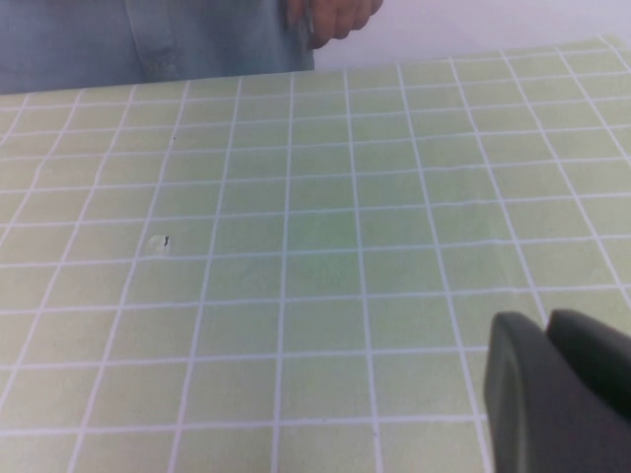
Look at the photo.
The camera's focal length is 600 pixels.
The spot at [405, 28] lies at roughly 683 mm from the camera.
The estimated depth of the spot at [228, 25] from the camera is 592 mm.
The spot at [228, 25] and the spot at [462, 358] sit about 418 mm from each other.
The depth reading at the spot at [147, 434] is 308 mm.
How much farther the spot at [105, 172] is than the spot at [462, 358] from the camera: 157 mm.
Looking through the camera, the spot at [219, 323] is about 359 mm away.
